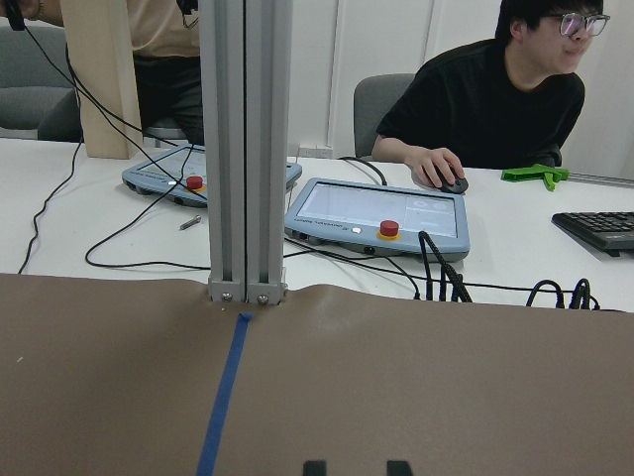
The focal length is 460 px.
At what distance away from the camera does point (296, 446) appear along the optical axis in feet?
0.985

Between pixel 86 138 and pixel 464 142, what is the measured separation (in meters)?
0.917

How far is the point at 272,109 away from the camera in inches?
13.26

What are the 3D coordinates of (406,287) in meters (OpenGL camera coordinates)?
(0.128, -0.073, -0.655)

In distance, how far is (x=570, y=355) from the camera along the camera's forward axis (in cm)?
39.5

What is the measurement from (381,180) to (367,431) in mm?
746

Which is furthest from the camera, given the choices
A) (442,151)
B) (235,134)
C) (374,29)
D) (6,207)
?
(374,29)

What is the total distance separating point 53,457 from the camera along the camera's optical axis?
0.283 metres

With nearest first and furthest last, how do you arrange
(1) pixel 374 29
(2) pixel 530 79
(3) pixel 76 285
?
(3) pixel 76 285 → (2) pixel 530 79 → (1) pixel 374 29

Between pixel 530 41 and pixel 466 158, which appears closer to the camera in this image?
pixel 530 41

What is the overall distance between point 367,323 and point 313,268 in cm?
27.5

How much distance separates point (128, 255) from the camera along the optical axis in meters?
0.687

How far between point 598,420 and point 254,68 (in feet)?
1.175

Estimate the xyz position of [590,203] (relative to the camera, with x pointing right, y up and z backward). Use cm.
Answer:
(58.2, 6.9, -97.0)

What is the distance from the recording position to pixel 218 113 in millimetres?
339

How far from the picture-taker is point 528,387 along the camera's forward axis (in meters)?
0.360

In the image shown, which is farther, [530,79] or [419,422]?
[530,79]

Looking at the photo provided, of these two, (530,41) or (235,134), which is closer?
(235,134)

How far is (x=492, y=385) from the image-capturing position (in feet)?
1.177

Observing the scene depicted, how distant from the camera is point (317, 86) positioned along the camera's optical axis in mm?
2249

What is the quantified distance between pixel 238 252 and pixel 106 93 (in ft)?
2.466

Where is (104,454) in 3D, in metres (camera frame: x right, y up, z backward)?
(-0.134, -0.137, -0.287)

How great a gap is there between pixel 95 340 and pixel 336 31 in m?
2.051
